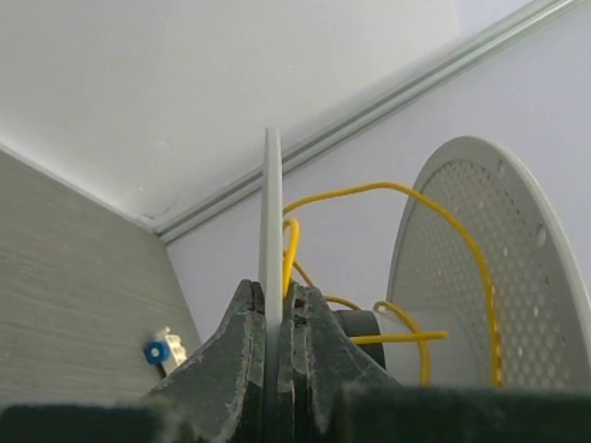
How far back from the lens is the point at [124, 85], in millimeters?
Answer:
It's roughly 744 millimeters from the lens.
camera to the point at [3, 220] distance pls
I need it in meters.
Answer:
0.630 meters.
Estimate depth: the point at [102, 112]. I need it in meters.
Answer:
I'd estimate 0.765 meters.
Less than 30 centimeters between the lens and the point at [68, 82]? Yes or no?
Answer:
No
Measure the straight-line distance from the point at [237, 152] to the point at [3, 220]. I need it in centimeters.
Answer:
Just about 41.1 centimeters.
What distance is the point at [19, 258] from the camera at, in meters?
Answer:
About 0.621 meters.
